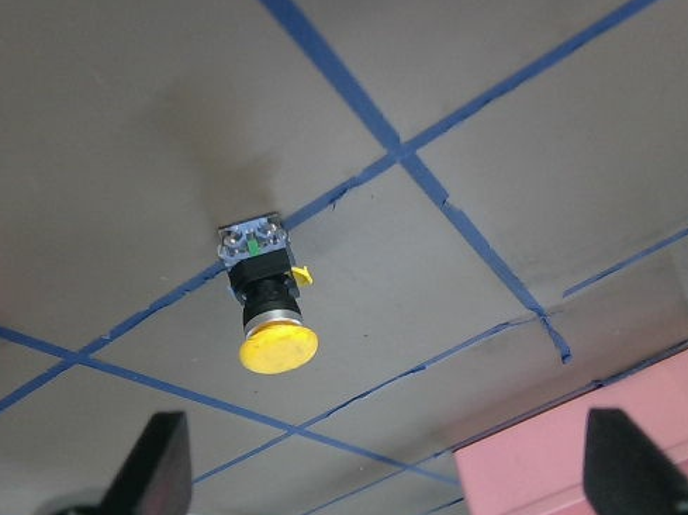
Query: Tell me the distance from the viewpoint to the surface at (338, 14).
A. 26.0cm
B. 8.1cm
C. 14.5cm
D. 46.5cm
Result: A
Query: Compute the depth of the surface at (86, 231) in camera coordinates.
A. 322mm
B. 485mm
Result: A
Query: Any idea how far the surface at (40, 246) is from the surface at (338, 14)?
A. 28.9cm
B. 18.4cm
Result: B
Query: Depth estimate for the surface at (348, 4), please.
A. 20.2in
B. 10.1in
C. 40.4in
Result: B
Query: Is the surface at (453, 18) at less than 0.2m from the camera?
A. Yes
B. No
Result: B
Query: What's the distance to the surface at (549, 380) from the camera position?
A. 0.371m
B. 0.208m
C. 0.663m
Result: C
